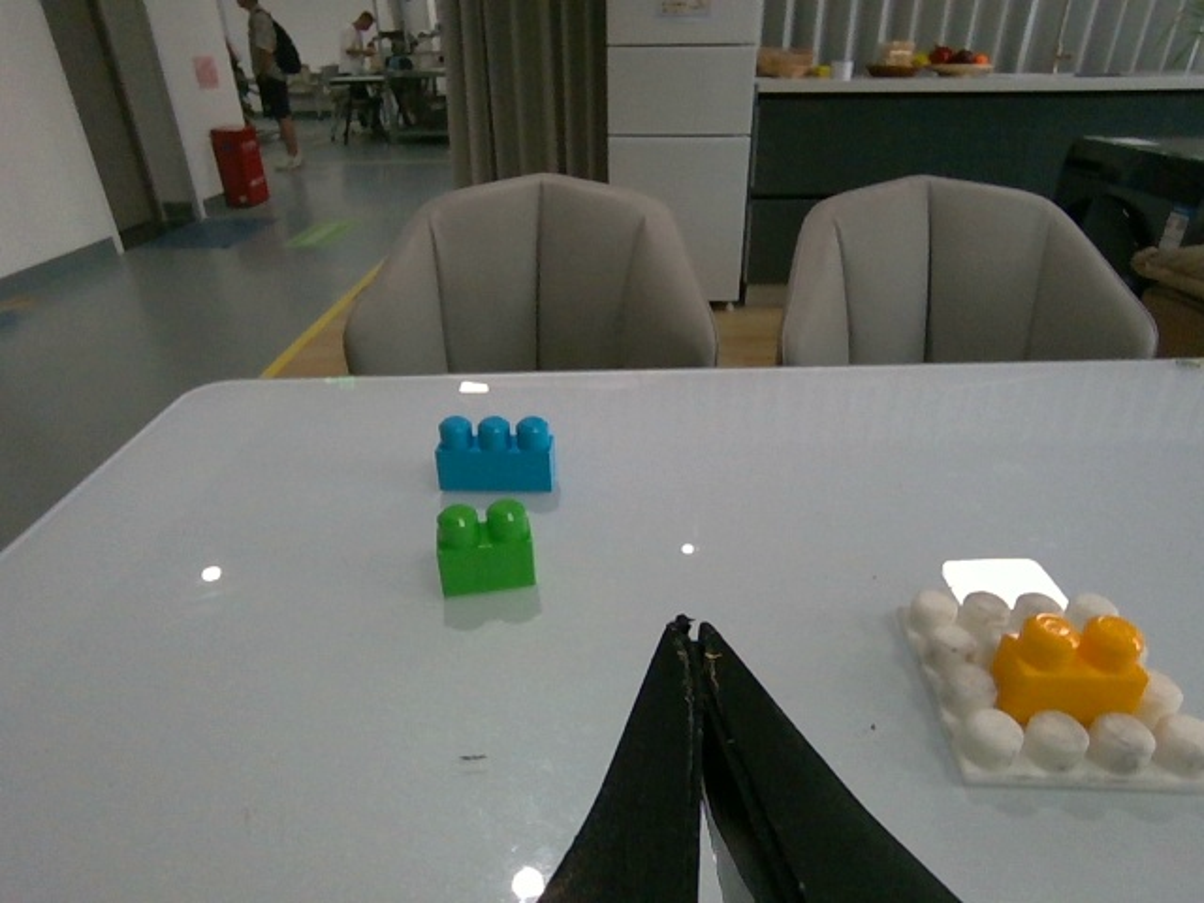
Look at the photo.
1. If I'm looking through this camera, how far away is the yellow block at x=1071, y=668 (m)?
around 0.379 m
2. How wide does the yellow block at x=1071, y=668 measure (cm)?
around 4.6 cm
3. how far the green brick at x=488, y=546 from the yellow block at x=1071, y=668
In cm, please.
around 33.9 cm
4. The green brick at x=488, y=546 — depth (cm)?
around 49.7 cm
